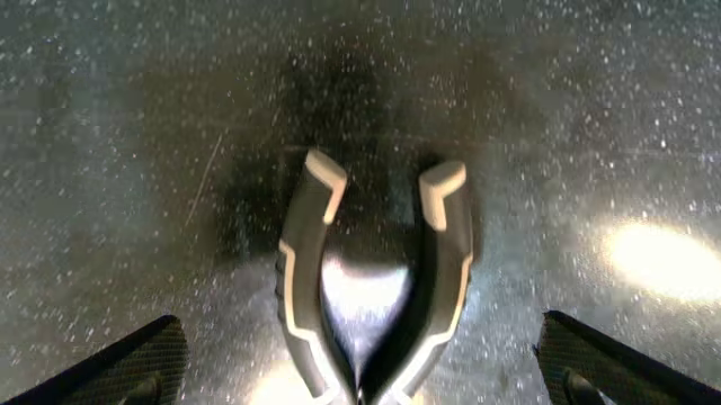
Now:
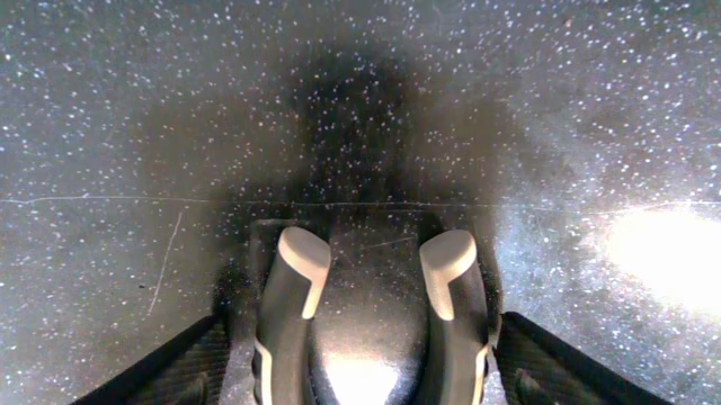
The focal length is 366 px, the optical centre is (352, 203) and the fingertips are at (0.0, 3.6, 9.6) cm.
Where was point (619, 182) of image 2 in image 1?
[583, 131]
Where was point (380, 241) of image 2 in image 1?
[386, 170]
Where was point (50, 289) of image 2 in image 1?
[103, 198]
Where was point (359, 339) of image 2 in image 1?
[364, 257]
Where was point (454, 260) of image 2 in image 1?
[449, 179]
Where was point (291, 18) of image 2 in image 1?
out of view
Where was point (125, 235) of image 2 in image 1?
[172, 153]
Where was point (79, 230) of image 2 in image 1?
[133, 146]
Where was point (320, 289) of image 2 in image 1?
[339, 198]
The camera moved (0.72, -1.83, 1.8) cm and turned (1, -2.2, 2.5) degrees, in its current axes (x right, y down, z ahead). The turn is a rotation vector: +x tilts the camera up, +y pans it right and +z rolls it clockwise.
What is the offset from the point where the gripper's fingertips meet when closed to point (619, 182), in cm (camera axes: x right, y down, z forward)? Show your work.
Same point in image 1: (583, 131)
Lens distortion: small
Without the rotation = (583, 131) rotated by (-1, 2.2, -2.5) degrees = (599, 125)
Shift in y = 125 - 182 = -57 px
Pixels from centre = 125 - 203 = -78 px
Depth = (focal length · move down - pixels from centre · move ahead) / shift = (366 · (-1.83) - (-78) · 1.8) / (-57) = (-669.78 - (-140.4)) / (-57) = -529.38 / (-57) = 9.3 cm
Right of the camera = (x - centre x) · depth / focal length = (619 - 352) · 9.3 / 366 = 6.8 cm
Down from the camera = (y - centre y) · depth / focal length = (182 - 203) · 9.3 / 366 = -0.5 cm
From the fingertips = (right, down, depth) - fingertips = (6.8, -0.5, 9.3) - (0.0, 3.6, 9.6) = (6.8, -4.1, -0.3) cm
Is that point where the fingertips would close? no
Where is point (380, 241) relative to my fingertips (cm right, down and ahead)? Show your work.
Same point in image 1: (386, 170)
Lens distortion: small
Without the rotation = (386, 170) rotated by (-1, 2.2, -2.5) degrees = (399, 175)
Shift in y = 175 - 241 = -66 px
Pixels from centre = 175 - 203 = -28 px
Depth = (focal length · move down - pixels from centre · move ahead) / shift = (366 · (-1.83) - (-28) · 1.8) / (-66) = (-669.78 - (-50.4)) / (-66) = -619.38 / (-66) = 9.4 cm
Right of the camera = (x - centre x) · depth / focal length = (380 - 352) · 9.4 / 366 = 0.7 cm
Down from the camera = (y - centre y) · depth / focal length = (241 - 203) · 9.4 / 366 = 1.0 cm
From the fingertips = (right, down, depth) - fingertips = (0.7, 1.0, 9.4) - (0.0, 3.6, 9.6) = (0.7, -2.6, -0.2) cm
Is that point where the fingertips would close? no
